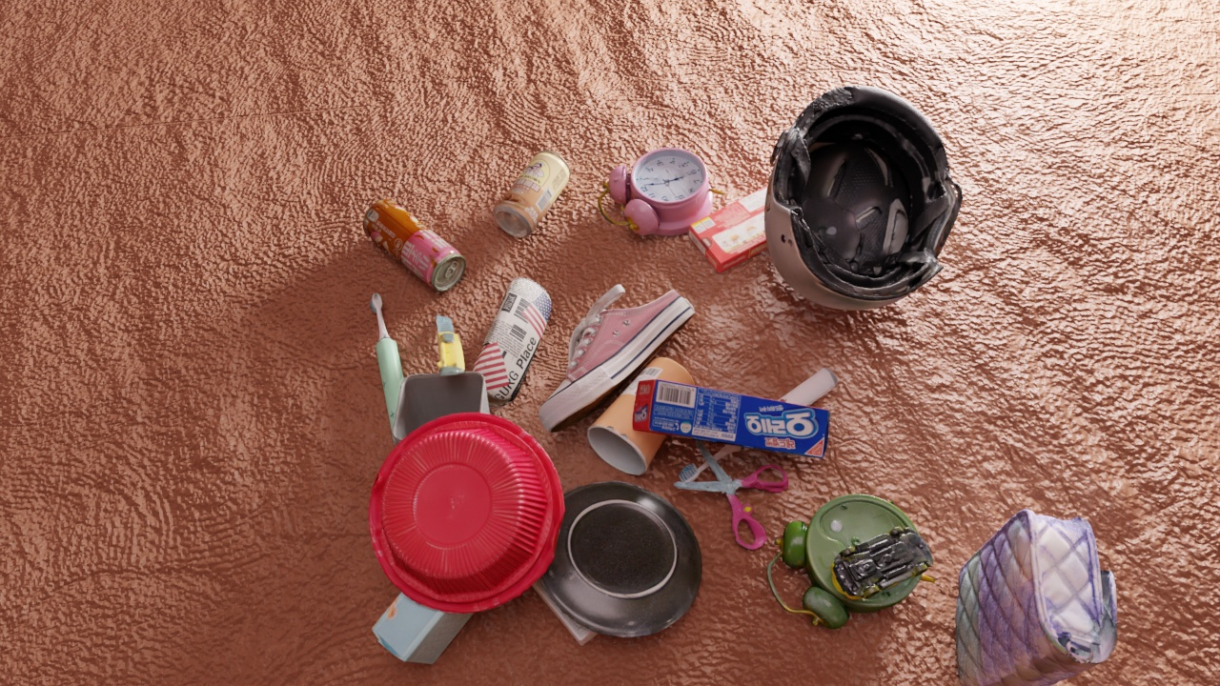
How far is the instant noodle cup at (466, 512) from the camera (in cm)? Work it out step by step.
Opposite edges: (466, 412), (466, 613)
Real size across the view ≈ 18.9 cm
Apparent size = 613 − 412 = 201 px
Focal length ≈ 870 px
Distance = focal length × real size / apparent size = 870 × 18.9 / 201 = 81.8 cm
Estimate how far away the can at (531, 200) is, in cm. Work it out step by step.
Opposite edges: (561, 156), (504, 231)
Real size across the view ≈ 12.5 cm
Apparent size = √((561 − 504)² + (231 − 156)²) = 94 px
Distance = focal length × real size / apparent size = 870 × 12.5 / 94 = 115.7 cm
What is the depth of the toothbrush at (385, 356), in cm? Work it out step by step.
Opposite edges: (372, 294), (396, 417)
Real size across the view ≈ 15.2 cm
Apparent size = √((396 − 372)² + (417 − 294)²) = 125 px
Distance = focal length × real size / apparent size = 870 × 15.2 / 125 = 105.8 cm
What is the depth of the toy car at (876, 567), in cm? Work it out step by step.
Opposite edges: (831, 582), (929, 548)
Real size across the view ≈ 10.0 cm
Apparent size = √((929 − 831)² + (582 − 548)²) = 104 px
Distance = focal length × real size / apparent size = 870 × 10.0 / 104 = 83.7 cm
